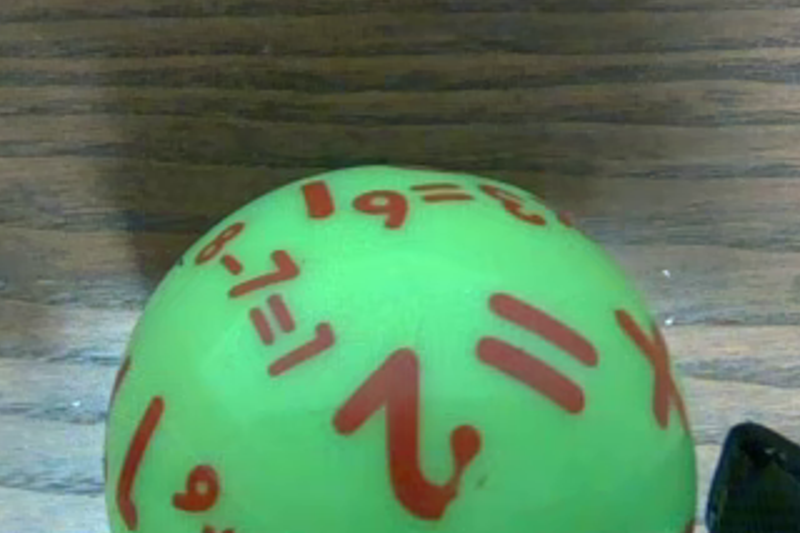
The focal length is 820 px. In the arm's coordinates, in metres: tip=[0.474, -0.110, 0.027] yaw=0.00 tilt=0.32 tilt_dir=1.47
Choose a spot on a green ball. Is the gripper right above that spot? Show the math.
Green ball: at (401, 441)
Going straight down, the gripper lands at: (304, 469)
Gap right in the image ≈ 0.008 m
Gap up in the image ≈ 0.014 m
Image right, in the arm's axes = (cos(yaw), sin(yaw)) = (cos(0.00), sin(0.00)) = (1.000, 0.000)
Image up, in the arm's axes = (-sin(yaw), cos(yaw)) = (0.000, 1.000)
Move = gap right · image right + gap up · image up = 0.008 · (1.000, 0.000) + 0.014 · (0.000, 1.000) = (0.008, 0.014) m
Goal = tip + move = (0.474, -0.110) + (0.008, 0.014) = (0.482, -0.096) m
Length of the move = √(0.008² + 0.014²) = 0.016 m
Lined up (within 0.02 m)? 0.016 < 0.02, so yes
